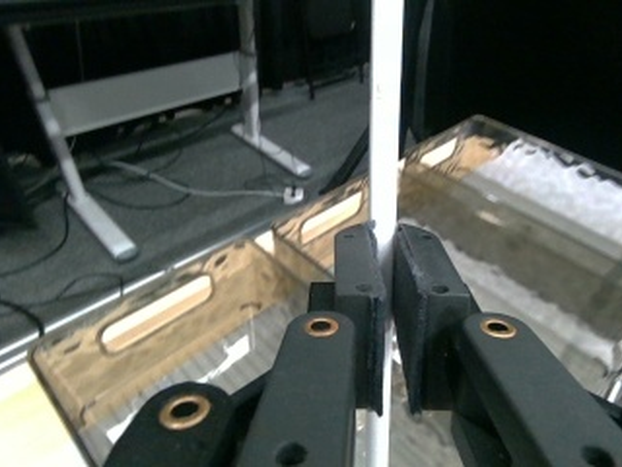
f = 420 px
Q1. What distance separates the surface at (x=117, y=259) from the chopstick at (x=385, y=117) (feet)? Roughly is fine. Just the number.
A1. 5

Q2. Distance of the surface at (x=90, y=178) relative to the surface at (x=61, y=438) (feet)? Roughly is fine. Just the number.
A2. 5

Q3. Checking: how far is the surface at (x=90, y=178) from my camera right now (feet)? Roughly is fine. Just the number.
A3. 5

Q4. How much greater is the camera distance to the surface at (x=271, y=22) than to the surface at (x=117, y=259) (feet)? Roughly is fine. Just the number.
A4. 3

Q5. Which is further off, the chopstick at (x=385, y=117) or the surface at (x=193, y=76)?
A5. surface at (x=193, y=76)

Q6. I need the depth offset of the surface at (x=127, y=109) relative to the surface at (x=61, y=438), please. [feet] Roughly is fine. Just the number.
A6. 4

